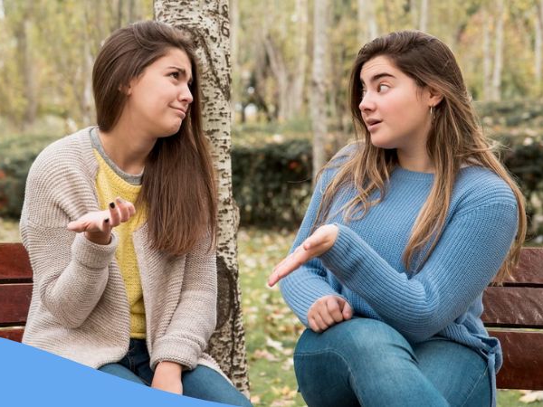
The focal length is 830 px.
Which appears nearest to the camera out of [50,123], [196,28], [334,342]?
[334,342]

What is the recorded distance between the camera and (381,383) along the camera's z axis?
1.90 m

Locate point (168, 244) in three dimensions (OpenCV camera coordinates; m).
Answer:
(-0.28, 0.11, 2.29)

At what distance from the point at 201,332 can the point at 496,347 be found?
816 mm

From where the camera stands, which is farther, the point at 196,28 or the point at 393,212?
the point at 196,28

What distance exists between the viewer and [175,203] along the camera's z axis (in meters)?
2.33

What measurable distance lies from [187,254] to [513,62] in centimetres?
2866

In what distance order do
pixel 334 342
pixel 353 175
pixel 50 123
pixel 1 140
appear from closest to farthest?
pixel 334 342, pixel 353 175, pixel 1 140, pixel 50 123

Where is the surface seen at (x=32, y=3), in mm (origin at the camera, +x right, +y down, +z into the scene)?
(-4877, -4084, 16880)

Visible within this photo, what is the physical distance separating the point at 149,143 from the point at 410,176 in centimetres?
75

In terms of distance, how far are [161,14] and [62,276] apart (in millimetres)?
1240

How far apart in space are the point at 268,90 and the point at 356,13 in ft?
15.2

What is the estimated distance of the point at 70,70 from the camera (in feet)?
37.4

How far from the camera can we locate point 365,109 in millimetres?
2329

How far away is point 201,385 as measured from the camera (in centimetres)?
220

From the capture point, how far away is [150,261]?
2.29 meters

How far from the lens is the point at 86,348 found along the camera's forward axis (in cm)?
219

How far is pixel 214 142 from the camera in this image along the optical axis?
2965 millimetres

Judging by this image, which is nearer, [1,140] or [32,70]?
[1,140]

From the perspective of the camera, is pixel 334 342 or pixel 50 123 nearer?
pixel 334 342

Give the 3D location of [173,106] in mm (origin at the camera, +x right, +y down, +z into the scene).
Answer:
(-269, -267, 2273)

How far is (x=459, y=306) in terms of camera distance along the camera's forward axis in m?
2.14

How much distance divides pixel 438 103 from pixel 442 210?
1.12 feet
